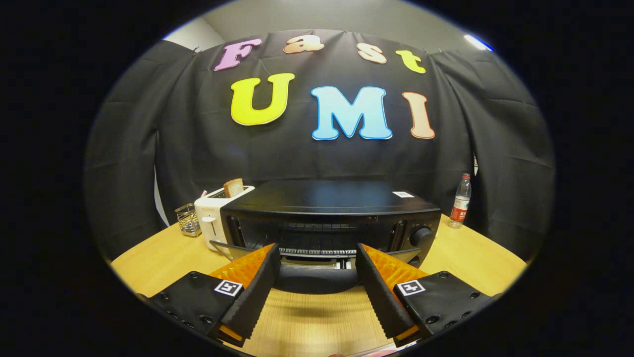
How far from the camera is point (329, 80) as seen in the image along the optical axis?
57.9 centimetres

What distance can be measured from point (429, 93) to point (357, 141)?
59.1 cm

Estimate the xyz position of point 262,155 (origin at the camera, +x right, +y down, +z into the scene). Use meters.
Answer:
(-0.237, -0.118, 0.599)

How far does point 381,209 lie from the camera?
19.9cm

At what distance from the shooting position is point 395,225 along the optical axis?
19.0cm

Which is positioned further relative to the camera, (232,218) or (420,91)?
(420,91)

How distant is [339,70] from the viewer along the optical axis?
574 mm

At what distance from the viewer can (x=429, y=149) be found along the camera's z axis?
2.079 ft

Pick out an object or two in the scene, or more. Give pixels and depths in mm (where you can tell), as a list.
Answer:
- white pop-up toaster [212,213]: 281 mm
- metal wire rack [317,251]
- pale wooden round table [163,258]
- round black knob [422,235]: 173 mm
- clear plastic bottle [460,201]
- small wire-mesh holder [188,218]

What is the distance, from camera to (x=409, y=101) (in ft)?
1.97

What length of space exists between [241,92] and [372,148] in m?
0.66

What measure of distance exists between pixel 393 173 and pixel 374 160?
0.11m

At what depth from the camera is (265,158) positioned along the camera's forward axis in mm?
602

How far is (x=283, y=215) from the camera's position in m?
0.19

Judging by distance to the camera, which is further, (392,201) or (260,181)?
(260,181)

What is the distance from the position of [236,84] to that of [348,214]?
820 millimetres

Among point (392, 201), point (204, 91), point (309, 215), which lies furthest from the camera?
point (204, 91)

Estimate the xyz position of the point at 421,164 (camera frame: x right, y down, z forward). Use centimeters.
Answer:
(47.0, -9.2, 64.3)
